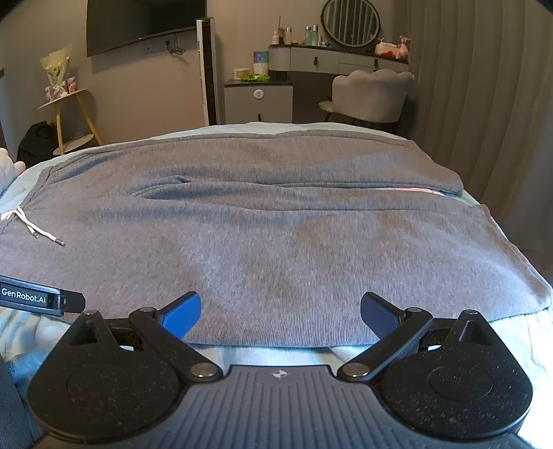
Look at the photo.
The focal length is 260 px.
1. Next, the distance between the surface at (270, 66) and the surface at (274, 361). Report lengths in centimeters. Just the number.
160.1
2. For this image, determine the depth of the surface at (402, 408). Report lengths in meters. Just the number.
0.041
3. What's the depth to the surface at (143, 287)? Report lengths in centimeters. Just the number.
22.6
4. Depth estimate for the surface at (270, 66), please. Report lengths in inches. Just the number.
52.0
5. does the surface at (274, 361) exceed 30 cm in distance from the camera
No
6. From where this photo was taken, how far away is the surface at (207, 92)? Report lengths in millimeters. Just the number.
1401
